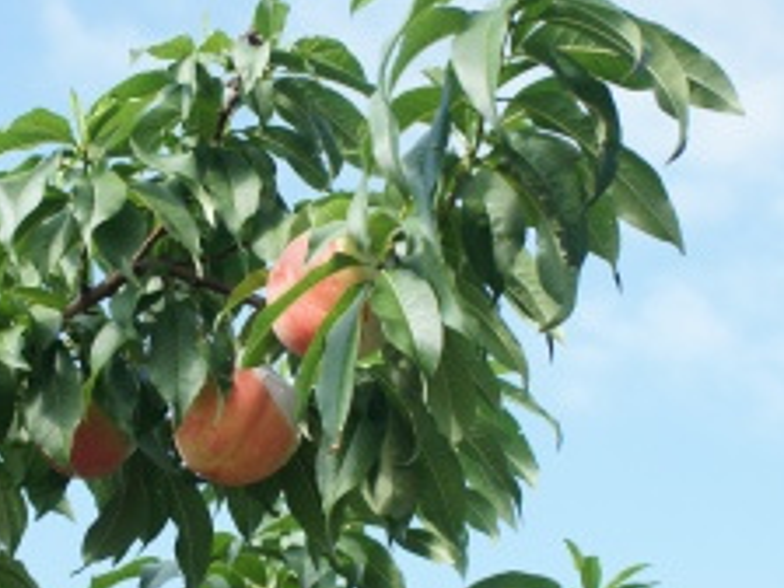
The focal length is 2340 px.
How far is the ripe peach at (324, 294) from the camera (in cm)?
196.5
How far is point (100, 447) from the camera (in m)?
2.366
